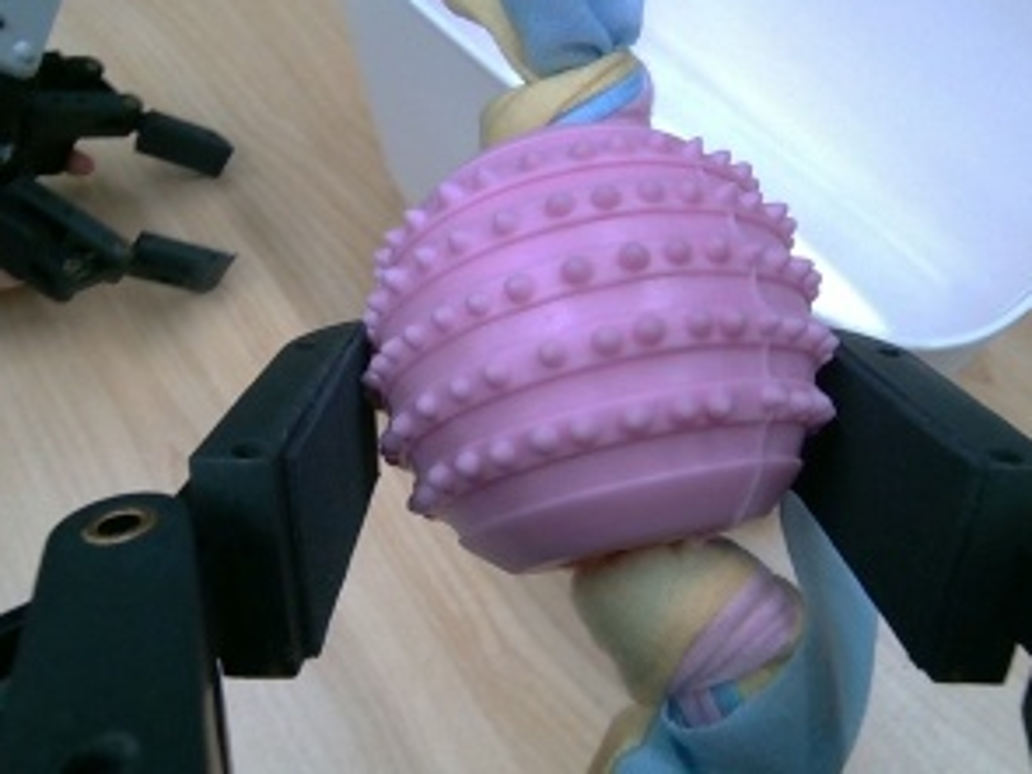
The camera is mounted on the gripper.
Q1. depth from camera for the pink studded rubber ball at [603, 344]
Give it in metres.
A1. 0.07m

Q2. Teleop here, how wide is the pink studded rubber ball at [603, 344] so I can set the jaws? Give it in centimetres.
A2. 5cm

